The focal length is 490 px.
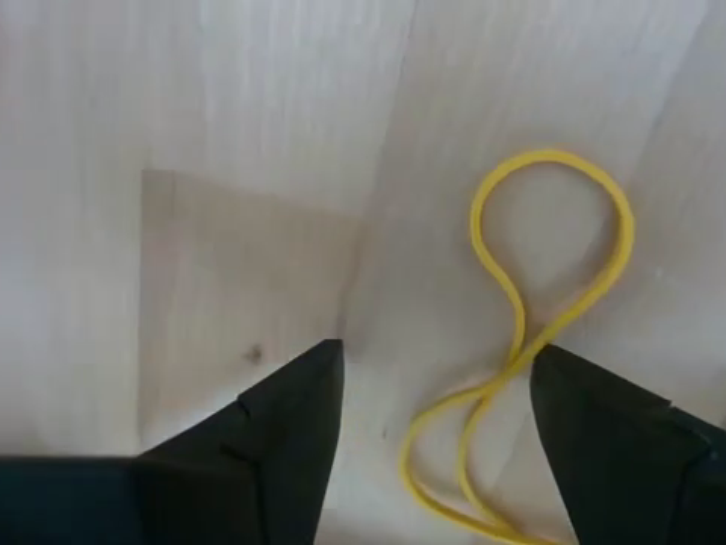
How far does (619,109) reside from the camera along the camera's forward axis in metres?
0.083

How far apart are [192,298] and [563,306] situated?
81 mm

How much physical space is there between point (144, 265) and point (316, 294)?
0.128ft

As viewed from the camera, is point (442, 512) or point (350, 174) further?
point (442, 512)

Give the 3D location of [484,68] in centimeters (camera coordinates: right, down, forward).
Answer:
(2.1, -3.6, 8.4)

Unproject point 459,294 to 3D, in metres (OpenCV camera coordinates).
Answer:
(0.020, 0.005, 0.102)

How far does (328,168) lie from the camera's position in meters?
0.096

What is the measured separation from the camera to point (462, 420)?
0.374 ft

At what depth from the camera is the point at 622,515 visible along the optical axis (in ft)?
0.226

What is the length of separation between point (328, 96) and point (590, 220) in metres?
0.055

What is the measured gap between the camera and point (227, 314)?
11.2cm

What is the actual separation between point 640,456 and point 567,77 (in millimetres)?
62

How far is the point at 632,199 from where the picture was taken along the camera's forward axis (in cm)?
8.9

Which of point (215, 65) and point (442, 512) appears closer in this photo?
point (215, 65)

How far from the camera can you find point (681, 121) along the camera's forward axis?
82mm

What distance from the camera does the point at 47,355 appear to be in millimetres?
123

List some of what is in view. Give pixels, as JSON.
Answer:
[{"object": "yellow rubber band", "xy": [530, 327]}]

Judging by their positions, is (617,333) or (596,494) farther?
(617,333)
